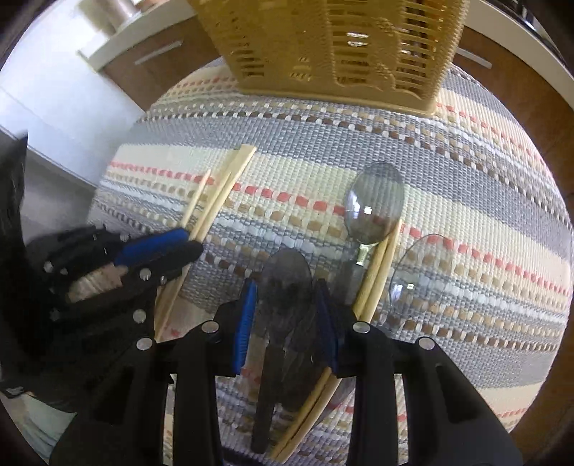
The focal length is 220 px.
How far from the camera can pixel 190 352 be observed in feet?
0.205

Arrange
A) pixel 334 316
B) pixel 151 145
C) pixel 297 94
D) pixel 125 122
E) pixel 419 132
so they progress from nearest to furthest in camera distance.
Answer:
pixel 334 316 → pixel 419 132 → pixel 297 94 → pixel 151 145 → pixel 125 122

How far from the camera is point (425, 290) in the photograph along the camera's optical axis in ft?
0.366

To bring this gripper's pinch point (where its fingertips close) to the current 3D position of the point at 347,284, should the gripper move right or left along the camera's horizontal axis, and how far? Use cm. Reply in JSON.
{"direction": "right", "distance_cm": 3.5}

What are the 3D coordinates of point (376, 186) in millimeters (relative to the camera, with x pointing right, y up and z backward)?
(58, 30, -132)

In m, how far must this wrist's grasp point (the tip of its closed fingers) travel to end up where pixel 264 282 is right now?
0.016

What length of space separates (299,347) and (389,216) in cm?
9.7

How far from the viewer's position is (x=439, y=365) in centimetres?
5.1

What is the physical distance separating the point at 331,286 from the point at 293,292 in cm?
2.3

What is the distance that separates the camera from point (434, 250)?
115mm

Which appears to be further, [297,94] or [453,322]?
[297,94]

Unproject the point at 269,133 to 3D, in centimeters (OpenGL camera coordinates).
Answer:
(-1.3, 7.8, -16.0)

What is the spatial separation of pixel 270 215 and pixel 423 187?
0.105 metres

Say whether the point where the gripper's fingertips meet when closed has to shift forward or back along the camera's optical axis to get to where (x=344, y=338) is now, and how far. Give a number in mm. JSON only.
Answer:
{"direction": "back", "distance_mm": 55}

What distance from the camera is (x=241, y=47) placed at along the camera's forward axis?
12.1 cm

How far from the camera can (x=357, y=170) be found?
13.7 cm

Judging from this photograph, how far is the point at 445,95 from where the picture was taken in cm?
13.2

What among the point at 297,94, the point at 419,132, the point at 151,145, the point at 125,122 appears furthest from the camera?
the point at 125,122

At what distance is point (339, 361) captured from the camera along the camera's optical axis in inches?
2.61

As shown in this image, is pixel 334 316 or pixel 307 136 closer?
pixel 334 316

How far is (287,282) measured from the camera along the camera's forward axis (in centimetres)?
12.9

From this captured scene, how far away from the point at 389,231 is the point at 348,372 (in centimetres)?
8.8

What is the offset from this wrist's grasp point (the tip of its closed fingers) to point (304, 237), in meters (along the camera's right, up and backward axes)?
(0.010, 0.034, -0.007)

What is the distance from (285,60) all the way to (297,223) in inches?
4.87

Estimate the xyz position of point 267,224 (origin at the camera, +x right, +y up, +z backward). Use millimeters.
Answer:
(-12, 6, -144)

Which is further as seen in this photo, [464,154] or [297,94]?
[297,94]

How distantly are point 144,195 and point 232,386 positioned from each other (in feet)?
0.605
